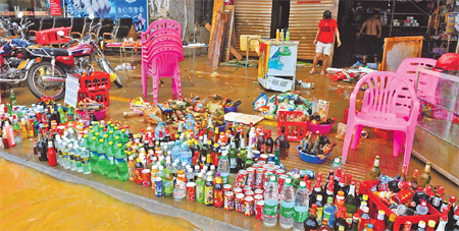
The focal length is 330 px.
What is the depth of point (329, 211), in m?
2.328
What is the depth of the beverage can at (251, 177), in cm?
279.9
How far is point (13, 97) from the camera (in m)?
5.289
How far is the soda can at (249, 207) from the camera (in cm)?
258.8
